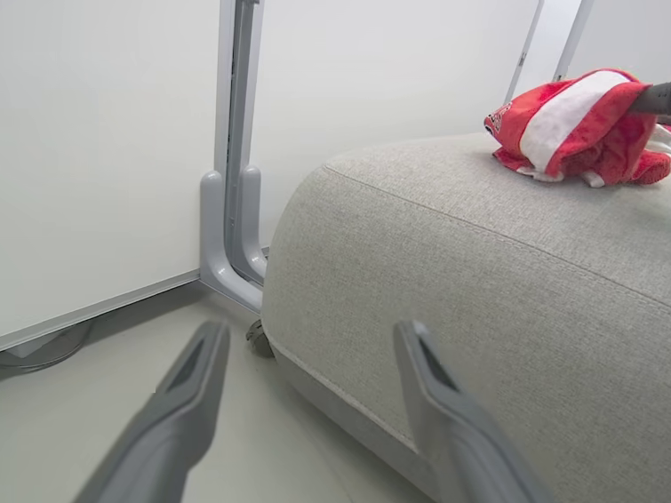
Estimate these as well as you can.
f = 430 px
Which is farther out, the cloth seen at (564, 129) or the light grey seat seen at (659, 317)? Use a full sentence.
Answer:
Of the cloth seen at (564, 129) and the light grey seat seen at (659, 317), the one sitting further away is the cloth.
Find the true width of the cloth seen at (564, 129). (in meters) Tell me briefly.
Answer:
For the cloth seen at (564, 129), the width is 0.087 m.
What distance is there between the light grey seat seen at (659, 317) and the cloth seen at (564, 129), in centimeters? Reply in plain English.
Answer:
Straight-line distance, the light grey seat seen at (659, 317) to the cloth seen at (564, 129): 17.2 cm.
